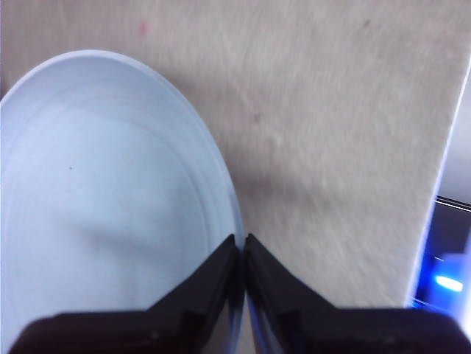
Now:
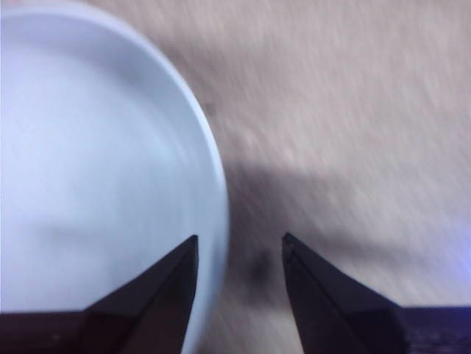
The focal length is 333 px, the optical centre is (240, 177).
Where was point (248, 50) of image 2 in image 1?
[285, 86]
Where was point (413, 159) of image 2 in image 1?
[377, 164]
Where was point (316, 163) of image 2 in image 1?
[317, 159]
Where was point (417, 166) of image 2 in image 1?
[379, 168]
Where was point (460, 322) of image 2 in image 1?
on the gripper
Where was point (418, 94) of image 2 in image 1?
[384, 125]
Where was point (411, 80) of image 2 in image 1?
[381, 117]
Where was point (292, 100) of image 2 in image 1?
[308, 120]
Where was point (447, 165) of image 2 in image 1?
[396, 170]
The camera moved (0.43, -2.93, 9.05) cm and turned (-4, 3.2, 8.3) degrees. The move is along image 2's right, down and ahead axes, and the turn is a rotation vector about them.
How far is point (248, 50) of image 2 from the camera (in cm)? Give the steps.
Match in image 1: (285, 86)
Lens distortion: small
Without the rotation = (285, 86) rotated by (4, -3.2, -8.3) degrees = (252, 57)
Shift in y = 57 - 50 = 7 px, too small to triangulate
Depth by eye ≈ 15.5 cm
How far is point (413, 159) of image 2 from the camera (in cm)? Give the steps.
Match in image 1: (377, 164)
Lens distortion: small
Without the rotation = (377, 164) rotated by (4, -3.2, -8.3) degrees = (352, 123)
Shift in x = 352 - 413 = -61 px
Pixels from centre = 352 - 240 = 112 px
Depth = (focal length · move right - pixels from centre · move ahead) / shift = (333 · 0.43 - 112 · 9.05) / (-61) = (143.19 - 1013.6) / (-61) = -870.41 / (-61) = 14.3 cm
